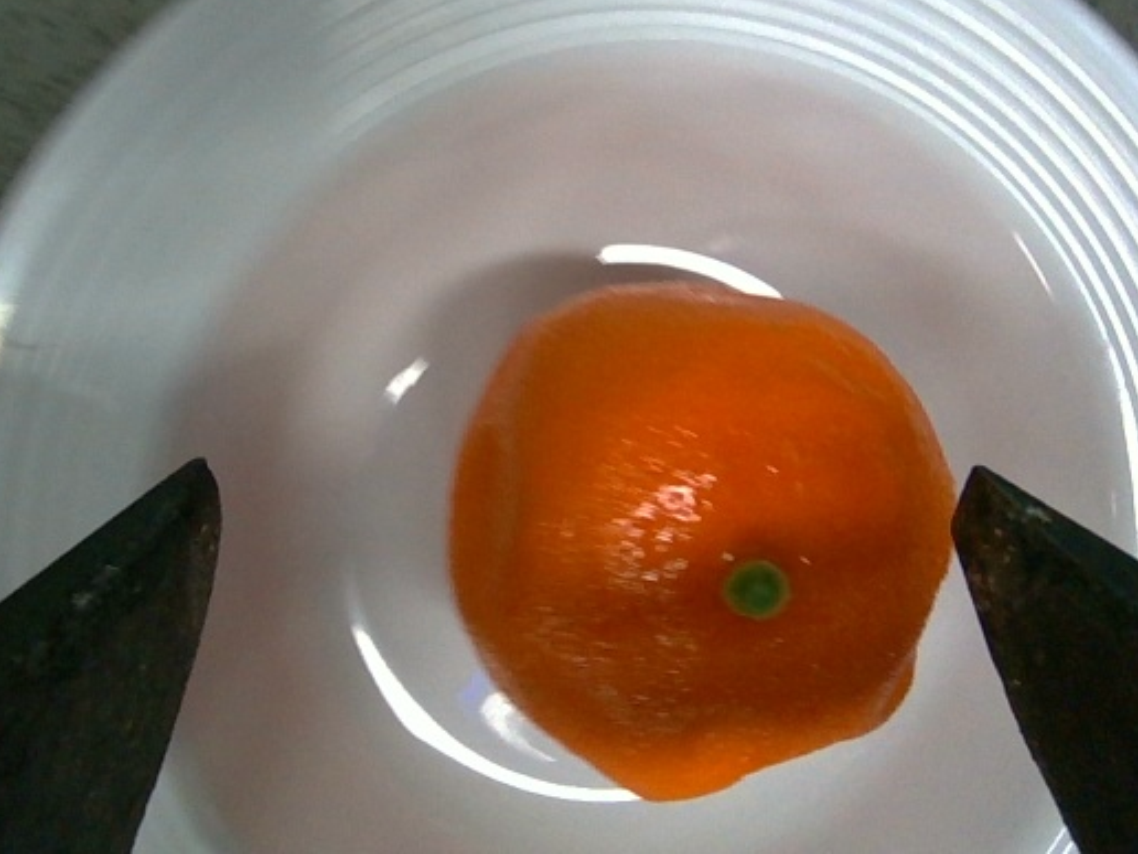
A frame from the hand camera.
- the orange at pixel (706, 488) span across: 7.0 centimetres.
